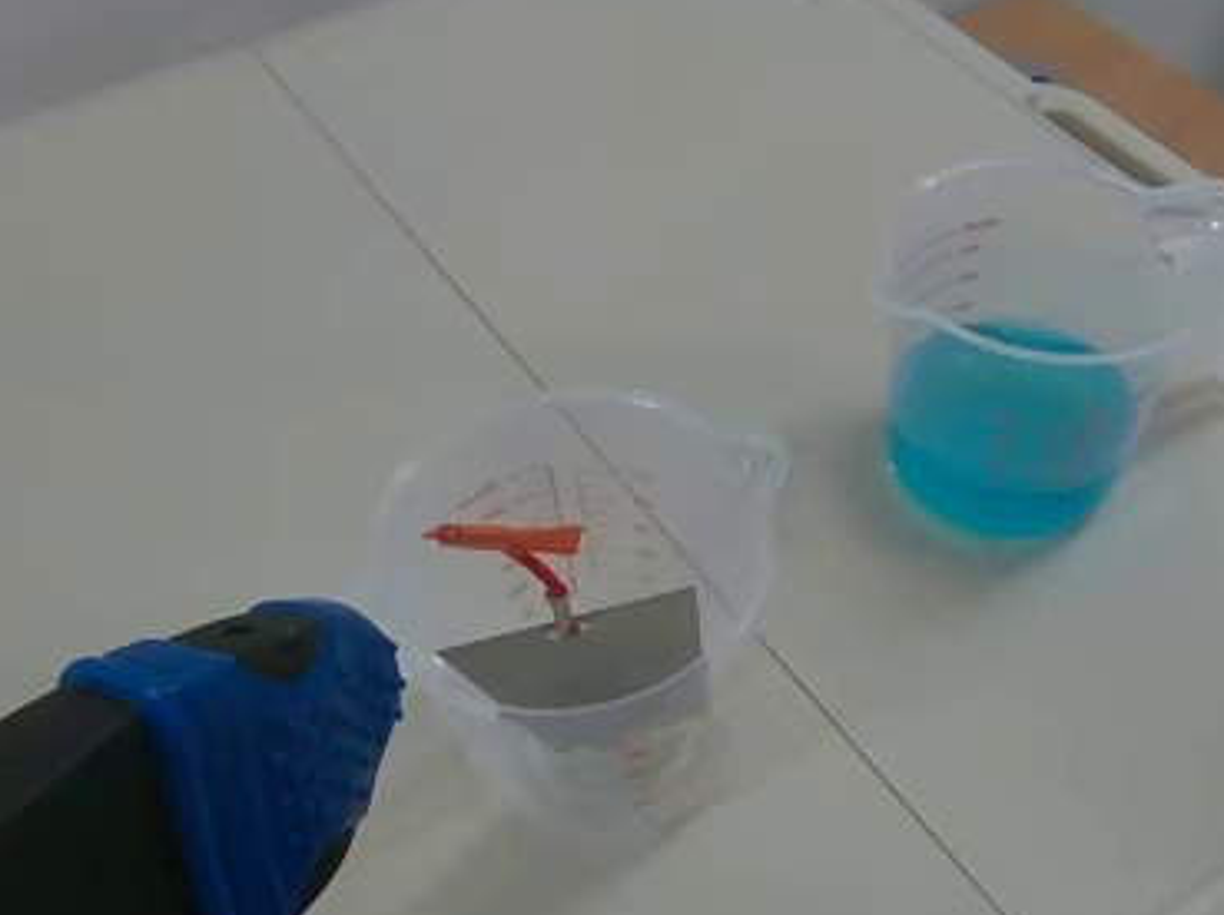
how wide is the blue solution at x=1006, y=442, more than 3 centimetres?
yep
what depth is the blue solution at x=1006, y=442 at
37.8 centimetres
